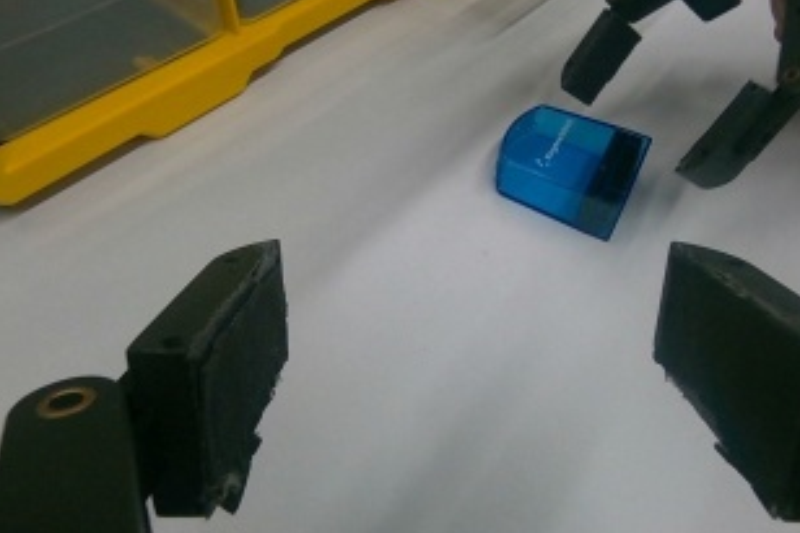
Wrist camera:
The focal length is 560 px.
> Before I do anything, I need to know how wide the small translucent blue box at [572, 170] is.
5.8 centimeters
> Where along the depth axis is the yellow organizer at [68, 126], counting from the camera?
23.6 centimeters
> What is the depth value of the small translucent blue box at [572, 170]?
23.9 centimeters
